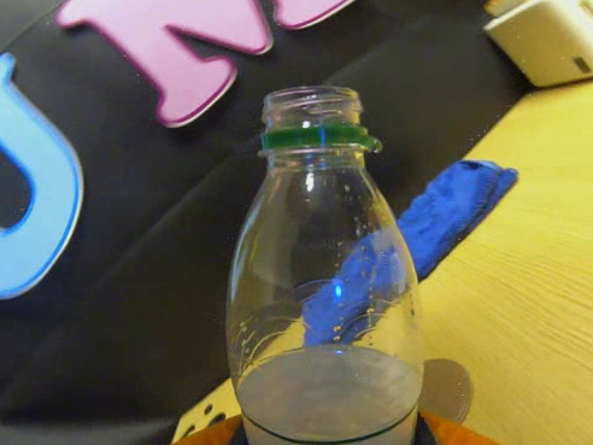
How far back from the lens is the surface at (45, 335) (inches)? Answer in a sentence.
From the viewpoint of this photo, the surface at (45, 335) is 18.4 inches away.

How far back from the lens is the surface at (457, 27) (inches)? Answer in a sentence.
From the viewpoint of this photo, the surface at (457, 27) is 18.4 inches away.

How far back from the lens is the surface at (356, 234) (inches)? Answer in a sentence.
From the viewpoint of this photo, the surface at (356, 234) is 3.8 inches away.

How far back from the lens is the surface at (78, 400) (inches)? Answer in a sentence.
From the viewpoint of this photo, the surface at (78, 400) is 19.8 inches away.

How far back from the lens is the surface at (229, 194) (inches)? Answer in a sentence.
From the viewpoint of this photo, the surface at (229, 194) is 18.0 inches away.

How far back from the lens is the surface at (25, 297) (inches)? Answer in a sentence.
From the viewpoint of this photo, the surface at (25, 297) is 17.9 inches away.

